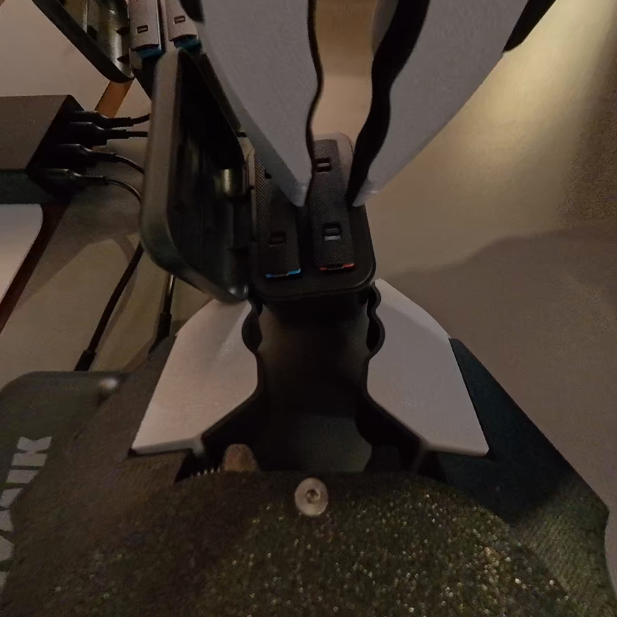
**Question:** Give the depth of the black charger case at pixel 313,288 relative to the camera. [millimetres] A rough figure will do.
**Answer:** 101 mm, roughly.

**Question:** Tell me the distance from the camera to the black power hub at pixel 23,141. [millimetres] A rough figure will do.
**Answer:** Its depth is about 170 mm.

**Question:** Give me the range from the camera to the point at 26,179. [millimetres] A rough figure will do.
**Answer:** Looks like 164 mm.

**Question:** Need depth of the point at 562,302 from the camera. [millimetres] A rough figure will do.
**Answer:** That's 137 mm.

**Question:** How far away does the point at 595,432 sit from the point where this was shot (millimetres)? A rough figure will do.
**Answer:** I'd say 120 mm.

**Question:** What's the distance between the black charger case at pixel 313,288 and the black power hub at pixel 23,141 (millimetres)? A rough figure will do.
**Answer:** Close to 205 mm.

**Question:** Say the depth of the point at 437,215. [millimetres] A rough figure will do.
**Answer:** 159 mm.

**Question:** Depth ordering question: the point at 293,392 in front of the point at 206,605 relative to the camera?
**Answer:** No.

